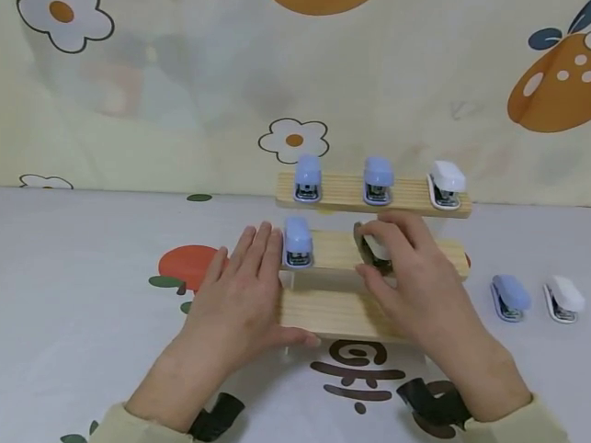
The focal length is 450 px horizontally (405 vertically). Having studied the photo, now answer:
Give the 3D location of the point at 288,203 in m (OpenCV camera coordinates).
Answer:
(-0.007, -0.020, 0.462)

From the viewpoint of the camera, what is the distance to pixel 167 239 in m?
0.608

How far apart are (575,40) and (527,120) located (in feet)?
0.361

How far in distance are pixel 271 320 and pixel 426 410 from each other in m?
0.157

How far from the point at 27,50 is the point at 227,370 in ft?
1.361

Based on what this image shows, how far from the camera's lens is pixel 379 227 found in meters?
0.408

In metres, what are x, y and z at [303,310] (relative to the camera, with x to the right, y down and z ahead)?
(0.009, 0.103, 0.468)

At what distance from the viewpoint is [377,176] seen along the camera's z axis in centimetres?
44.0

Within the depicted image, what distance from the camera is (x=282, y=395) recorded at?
1.472ft

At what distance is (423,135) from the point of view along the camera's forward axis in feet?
1.886

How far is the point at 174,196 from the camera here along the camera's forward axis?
672 millimetres

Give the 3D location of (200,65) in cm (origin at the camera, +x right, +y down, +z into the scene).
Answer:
(-10.2, -18.5, 48.2)

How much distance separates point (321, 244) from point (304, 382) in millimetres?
159

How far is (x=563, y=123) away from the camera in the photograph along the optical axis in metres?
0.571

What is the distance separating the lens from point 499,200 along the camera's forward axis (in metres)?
0.672

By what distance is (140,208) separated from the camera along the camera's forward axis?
25.62 inches

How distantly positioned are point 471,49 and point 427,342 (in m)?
0.341

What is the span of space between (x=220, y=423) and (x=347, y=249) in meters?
0.216
